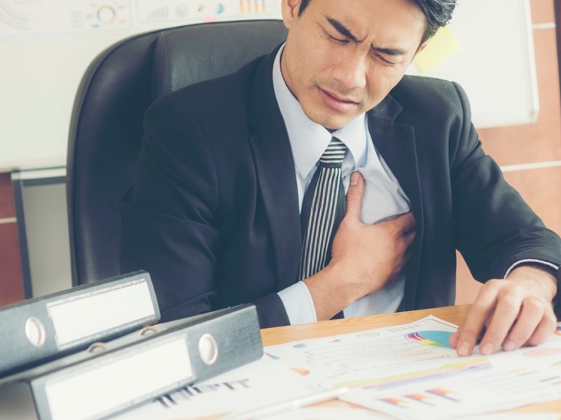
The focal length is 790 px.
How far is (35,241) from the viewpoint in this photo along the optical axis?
2.38 m

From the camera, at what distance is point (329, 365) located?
0.82 metres

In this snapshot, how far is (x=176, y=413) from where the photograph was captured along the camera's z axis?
2.36ft

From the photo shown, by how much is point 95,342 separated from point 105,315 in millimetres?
32

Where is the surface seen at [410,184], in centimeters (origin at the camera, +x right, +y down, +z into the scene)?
(23, -5, 138)

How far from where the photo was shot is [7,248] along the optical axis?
241cm

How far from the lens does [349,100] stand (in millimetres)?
1280

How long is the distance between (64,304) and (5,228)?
5.80ft

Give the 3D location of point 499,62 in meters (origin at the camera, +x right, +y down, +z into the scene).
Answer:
(0.68, -0.46, 2.38)

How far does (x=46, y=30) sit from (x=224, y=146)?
1168mm

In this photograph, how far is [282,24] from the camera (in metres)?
1.46

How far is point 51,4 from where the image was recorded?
2251 mm

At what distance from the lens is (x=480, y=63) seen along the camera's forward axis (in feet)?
7.78

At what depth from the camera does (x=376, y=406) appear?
0.68 m

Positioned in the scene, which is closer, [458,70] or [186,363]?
[186,363]

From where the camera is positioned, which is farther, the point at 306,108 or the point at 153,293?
the point at 306,108

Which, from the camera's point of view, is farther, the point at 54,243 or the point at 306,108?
the point at 54,243

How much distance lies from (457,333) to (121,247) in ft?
2.07

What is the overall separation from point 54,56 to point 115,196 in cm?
105

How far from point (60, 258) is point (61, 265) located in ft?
0.07

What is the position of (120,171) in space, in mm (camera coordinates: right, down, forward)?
(-270, -66, 1365)

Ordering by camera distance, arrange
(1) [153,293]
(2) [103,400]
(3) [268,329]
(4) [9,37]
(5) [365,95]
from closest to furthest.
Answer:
(2) [103,400], (1) [153,293], (3) [268,329], (5) [365,95], (4) [9,37]

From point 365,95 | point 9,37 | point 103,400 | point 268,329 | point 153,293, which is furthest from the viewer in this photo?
point 9,37
